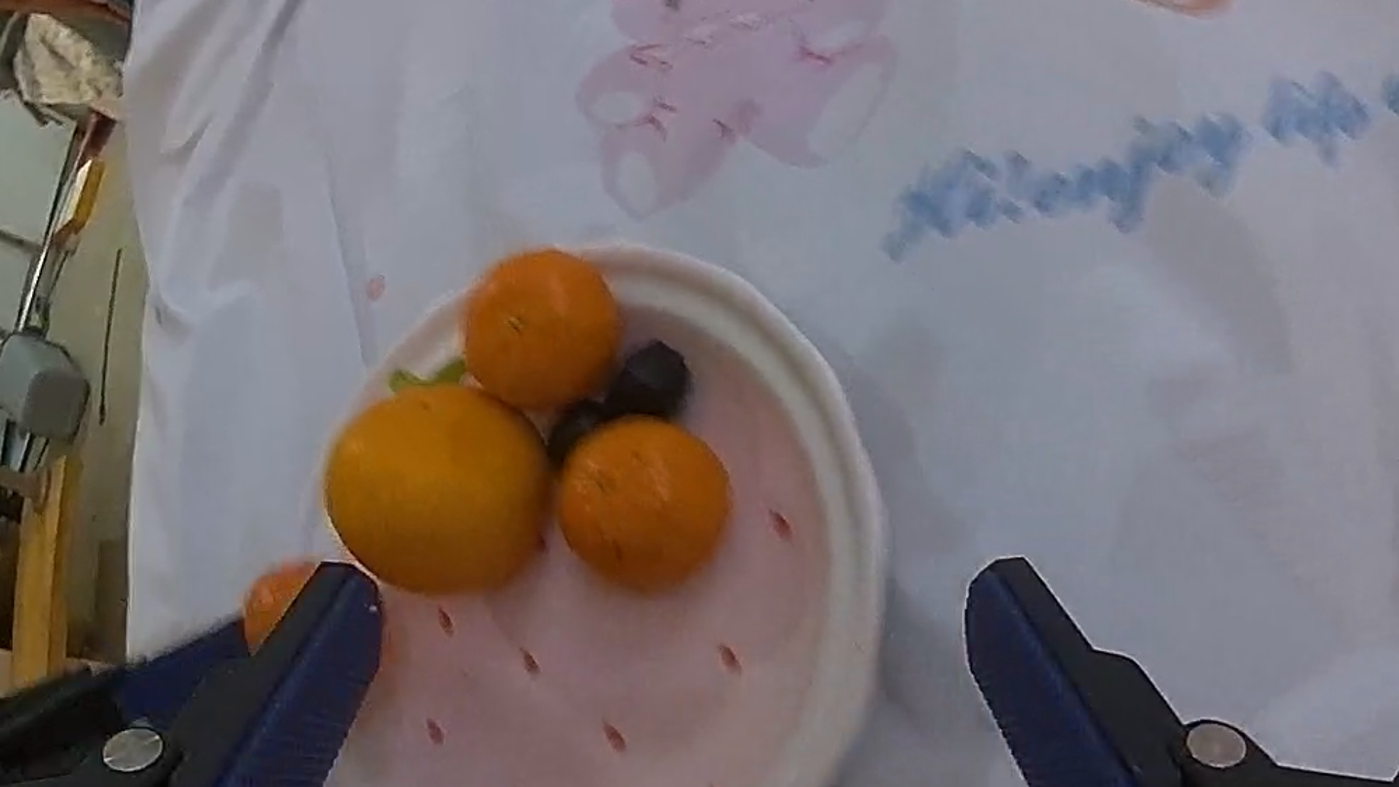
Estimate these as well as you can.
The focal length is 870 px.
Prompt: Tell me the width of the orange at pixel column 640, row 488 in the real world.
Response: The orange at pixel column 640, row 488: about 4.3 cm.

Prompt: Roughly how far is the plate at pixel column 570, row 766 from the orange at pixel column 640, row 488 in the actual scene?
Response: Around 8.7 cm, point to point.

